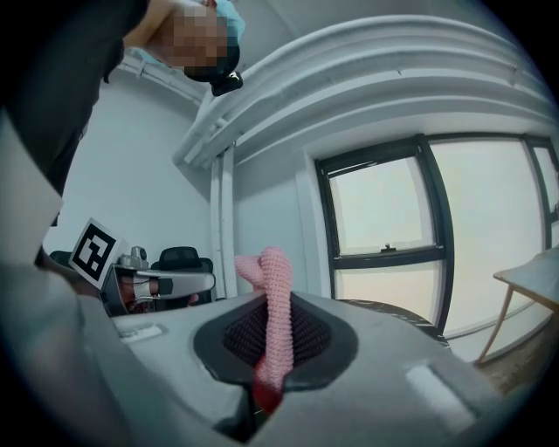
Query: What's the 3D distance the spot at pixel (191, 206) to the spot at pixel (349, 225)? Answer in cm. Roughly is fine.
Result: about 148 centimeters
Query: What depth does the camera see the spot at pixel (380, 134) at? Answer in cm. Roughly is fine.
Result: about 71 centimeters
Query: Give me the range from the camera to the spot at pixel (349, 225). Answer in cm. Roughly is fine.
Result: about 100 centimeters
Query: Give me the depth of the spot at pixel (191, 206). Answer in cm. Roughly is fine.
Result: about 118 centimeters
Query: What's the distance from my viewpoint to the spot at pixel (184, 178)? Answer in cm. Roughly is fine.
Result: about 114 centimeters
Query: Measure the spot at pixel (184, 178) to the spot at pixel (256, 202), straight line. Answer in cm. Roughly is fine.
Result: about 82 centimeters
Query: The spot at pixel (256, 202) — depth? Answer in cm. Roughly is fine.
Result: about 110 centimeters
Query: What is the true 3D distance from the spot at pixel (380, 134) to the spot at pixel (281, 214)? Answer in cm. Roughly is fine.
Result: about 96 centimeters
